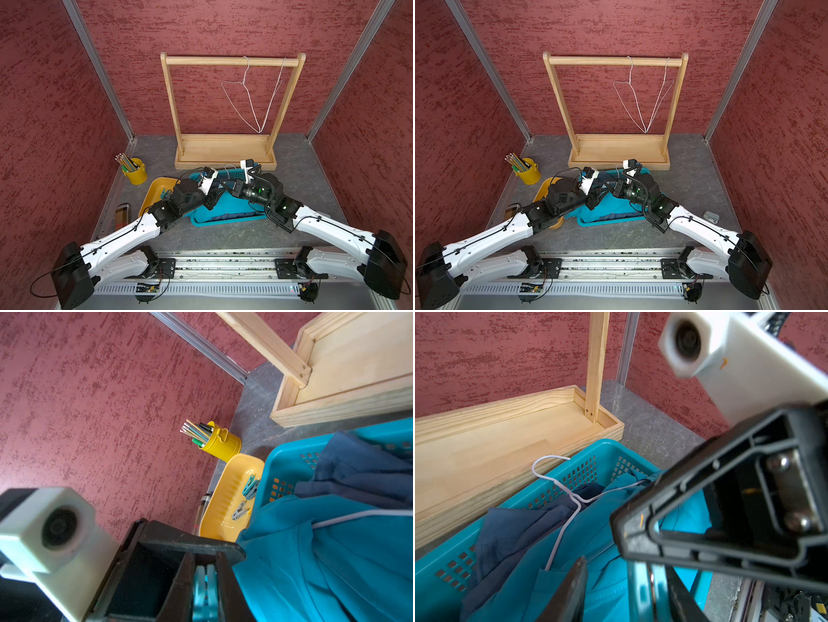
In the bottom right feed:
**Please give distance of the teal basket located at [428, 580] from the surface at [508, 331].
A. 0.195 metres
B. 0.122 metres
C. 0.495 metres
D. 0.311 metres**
C. 0.495 metres

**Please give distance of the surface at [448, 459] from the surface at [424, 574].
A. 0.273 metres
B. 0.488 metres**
A. 0.273 metres

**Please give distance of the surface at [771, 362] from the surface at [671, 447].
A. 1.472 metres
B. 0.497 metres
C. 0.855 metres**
B. 0.497 metres

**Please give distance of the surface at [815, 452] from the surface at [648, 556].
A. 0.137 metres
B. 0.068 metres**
B. 0.068 metres

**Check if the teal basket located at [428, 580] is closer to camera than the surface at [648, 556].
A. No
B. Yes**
A. No

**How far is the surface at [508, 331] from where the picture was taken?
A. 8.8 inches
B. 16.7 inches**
B. 16.7 inches

